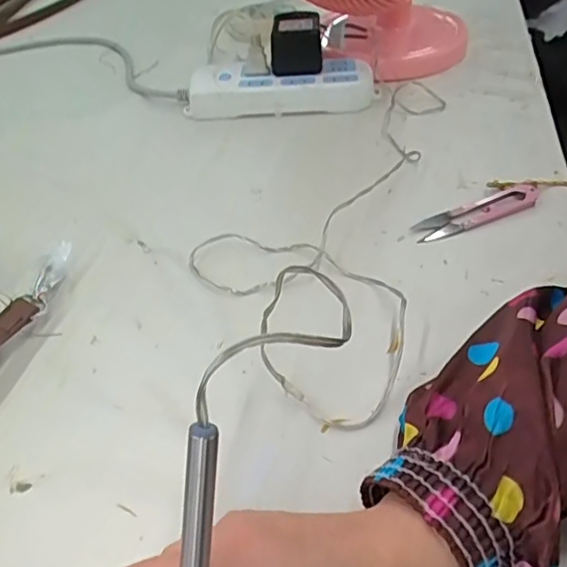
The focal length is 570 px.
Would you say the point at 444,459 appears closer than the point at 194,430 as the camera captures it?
No

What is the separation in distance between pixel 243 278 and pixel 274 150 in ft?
0.613

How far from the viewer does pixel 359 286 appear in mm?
389

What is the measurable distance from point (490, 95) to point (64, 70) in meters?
0.484

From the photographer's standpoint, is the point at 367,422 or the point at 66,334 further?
the point at 66,334

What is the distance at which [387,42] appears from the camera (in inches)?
27.09

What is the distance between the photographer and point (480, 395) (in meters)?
0.243

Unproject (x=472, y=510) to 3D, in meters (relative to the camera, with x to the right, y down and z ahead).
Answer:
(0.070, 0.084, 0.213)

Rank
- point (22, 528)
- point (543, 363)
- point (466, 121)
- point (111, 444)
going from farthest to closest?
point (466, 121), point (111, 444), point (22, 528), point (543, 363)

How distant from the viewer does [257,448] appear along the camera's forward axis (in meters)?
0.299

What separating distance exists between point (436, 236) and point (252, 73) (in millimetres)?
282

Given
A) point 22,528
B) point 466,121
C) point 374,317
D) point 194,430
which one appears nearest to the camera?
point 194,430

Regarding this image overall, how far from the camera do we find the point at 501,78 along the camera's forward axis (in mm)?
605

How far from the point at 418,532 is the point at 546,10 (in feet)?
3.919

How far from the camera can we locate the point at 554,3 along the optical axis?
1.088 m

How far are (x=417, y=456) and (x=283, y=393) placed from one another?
97 mm

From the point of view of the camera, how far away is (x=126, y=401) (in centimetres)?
32.4

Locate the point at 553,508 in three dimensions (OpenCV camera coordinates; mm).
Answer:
(100, 83, 212)

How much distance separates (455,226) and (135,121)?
35.4cm

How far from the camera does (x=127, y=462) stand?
29.5 cm

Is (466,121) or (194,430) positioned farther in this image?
(466,121)

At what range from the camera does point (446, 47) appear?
2.126 feet

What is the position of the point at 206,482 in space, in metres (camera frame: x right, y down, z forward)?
(-0.022, 0.058, 0.167)
